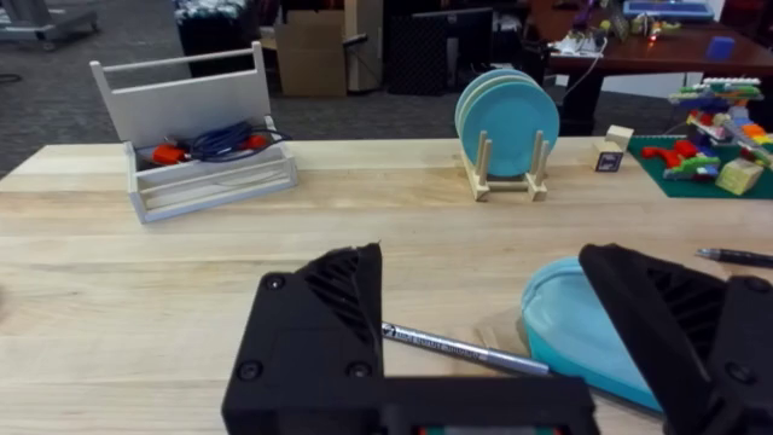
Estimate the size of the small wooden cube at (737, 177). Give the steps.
Real size ~ 3.7 cm
Endpoints: (731, 191), (746, 161)
Size in pixels = sqrt((746 - 731)**2 + (191 - 161)**2) = 34 px
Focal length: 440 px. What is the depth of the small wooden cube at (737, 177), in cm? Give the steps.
Distance from the camera = focal length * real size / size in pixels = 440 * 3.7 / 34 = 47.9 cm
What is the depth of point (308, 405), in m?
0.095
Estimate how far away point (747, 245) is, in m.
0.453
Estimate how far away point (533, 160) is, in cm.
53.4
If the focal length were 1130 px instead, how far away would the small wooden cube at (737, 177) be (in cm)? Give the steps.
Distance from the camera = focal length * real size / size in pixels = 1130 * 3.7 / 34 = 123.0 cm
